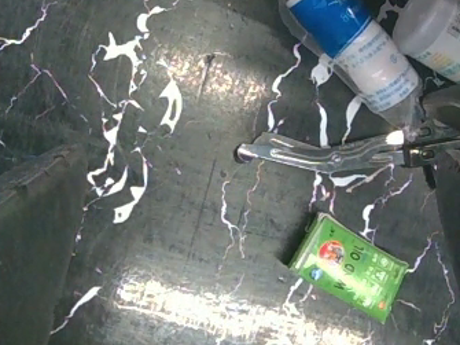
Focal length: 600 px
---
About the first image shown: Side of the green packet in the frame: right.
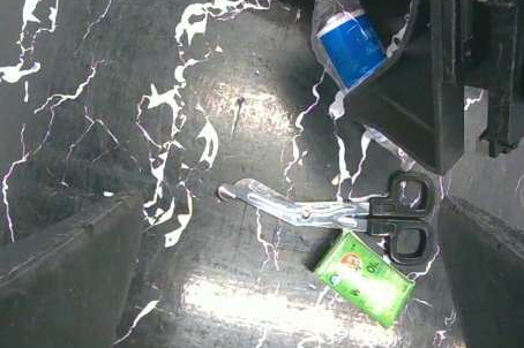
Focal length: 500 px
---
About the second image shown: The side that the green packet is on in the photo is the right.
